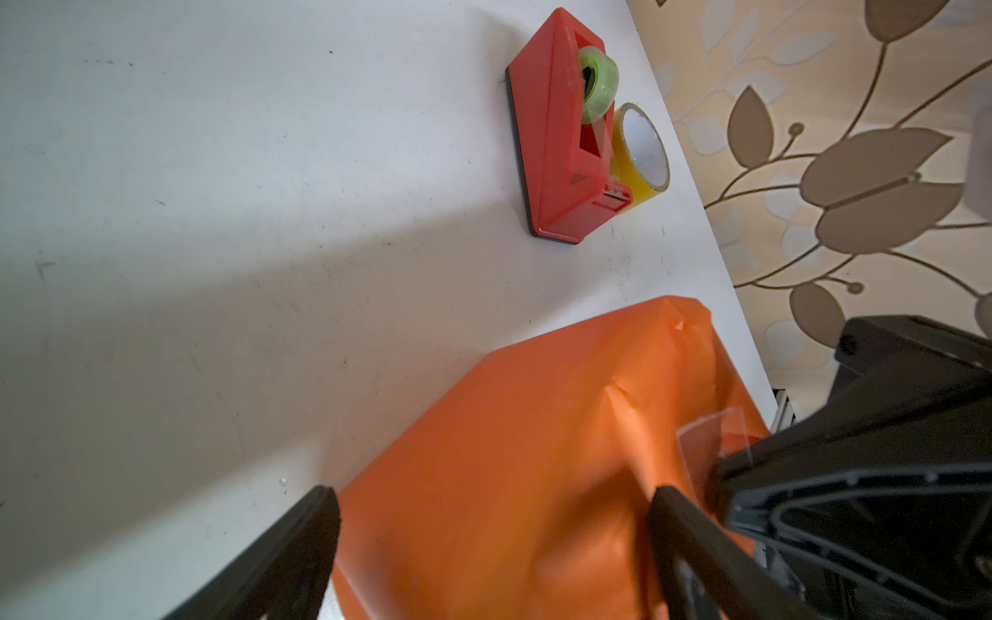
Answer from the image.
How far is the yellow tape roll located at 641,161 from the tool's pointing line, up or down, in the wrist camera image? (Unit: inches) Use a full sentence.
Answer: In the end effector frame, the vertical misalignment between the approach axis and the yellow tape roll located at 641,161 is 2.3 in up.
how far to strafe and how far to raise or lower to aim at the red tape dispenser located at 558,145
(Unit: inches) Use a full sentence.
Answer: In the plane at right angles to the fingers, the tool must move to align with the red tape dispenser located at 558,145 by 2.0 in to the right and 2.9 in up.
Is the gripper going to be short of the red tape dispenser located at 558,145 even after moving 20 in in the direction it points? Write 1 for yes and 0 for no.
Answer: 0
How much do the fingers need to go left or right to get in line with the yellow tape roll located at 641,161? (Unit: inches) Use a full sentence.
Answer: The lateral offset of the yellow tape roll located at 641,161 from the gripper fingertips is 5.9 in to the right.
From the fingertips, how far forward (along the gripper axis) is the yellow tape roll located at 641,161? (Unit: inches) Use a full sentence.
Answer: Projected onto the approach axis, the distance from the fingertips to the yellow tape roll located at 641,161 comes to 12.0 in.
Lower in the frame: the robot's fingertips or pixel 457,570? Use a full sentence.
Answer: Pixel 457,570 is lower in the frame.
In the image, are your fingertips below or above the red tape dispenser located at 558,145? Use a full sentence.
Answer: In the image, the fingertips are below the red tape dispenser located at 558,145.
